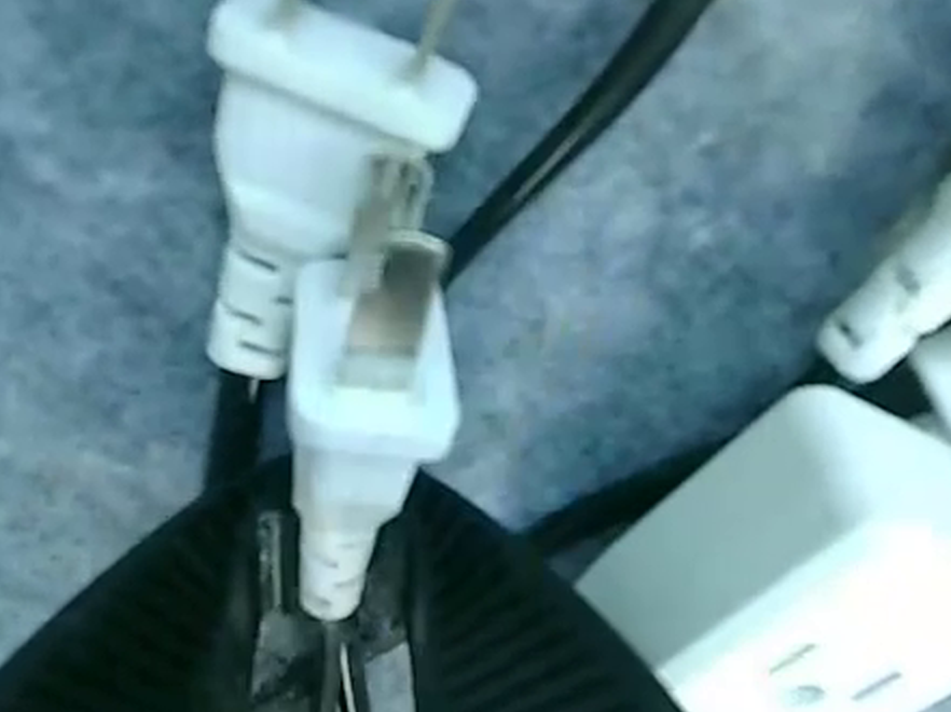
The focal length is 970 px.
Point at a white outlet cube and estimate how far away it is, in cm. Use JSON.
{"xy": [818, 581], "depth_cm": 8.7}
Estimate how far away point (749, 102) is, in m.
0.097
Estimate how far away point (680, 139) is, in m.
0.099
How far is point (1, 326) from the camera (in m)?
0.109
